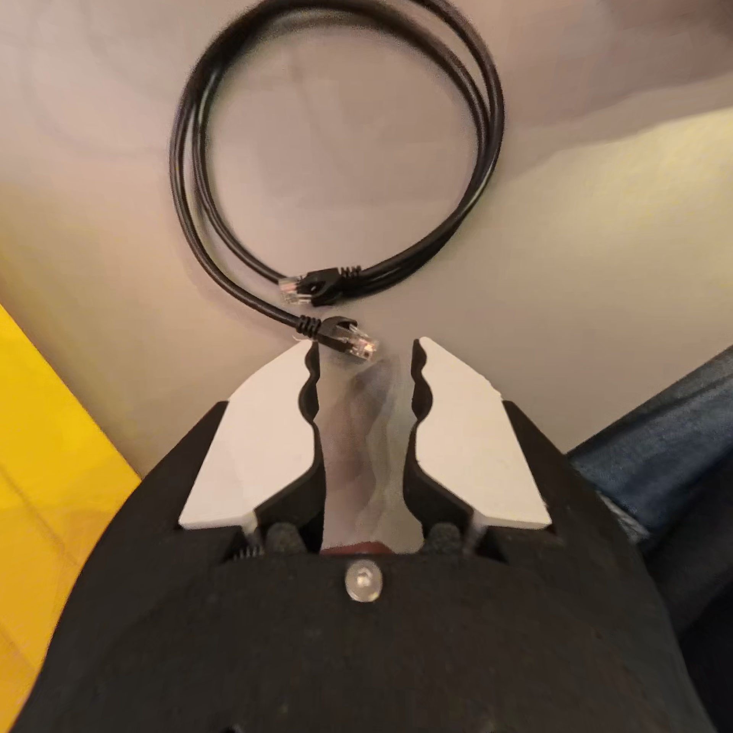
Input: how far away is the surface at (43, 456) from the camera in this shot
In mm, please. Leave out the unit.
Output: 130
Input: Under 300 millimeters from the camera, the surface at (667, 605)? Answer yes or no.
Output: Yes
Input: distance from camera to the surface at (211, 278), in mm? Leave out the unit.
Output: 161
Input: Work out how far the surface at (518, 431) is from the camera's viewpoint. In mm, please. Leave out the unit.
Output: 80
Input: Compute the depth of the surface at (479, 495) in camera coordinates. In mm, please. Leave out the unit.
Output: 65
